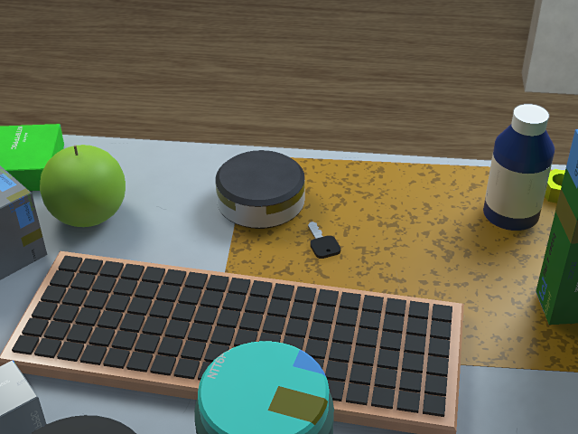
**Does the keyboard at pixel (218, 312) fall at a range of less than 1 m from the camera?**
Yes.

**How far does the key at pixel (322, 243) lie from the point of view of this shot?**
0.808 m.

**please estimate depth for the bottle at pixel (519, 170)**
0.781 m.

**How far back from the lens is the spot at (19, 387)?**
0.645 m.

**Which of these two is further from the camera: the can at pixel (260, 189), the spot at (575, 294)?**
The can at pixel (260, 189).

